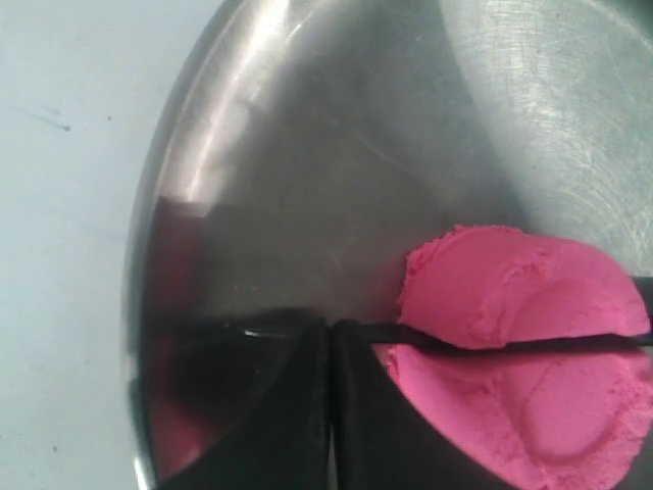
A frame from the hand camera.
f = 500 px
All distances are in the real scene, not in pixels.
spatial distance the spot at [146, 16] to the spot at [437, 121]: 84 millimeters
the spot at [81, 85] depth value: 123 millimeters
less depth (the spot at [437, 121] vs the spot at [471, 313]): The spot at [471, 313]
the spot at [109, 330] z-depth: 121 millimeters
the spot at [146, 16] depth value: 129 millimeters
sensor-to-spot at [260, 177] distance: 129 millimeters
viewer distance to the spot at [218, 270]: 123 millimeters
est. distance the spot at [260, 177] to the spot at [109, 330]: 52 millimeters
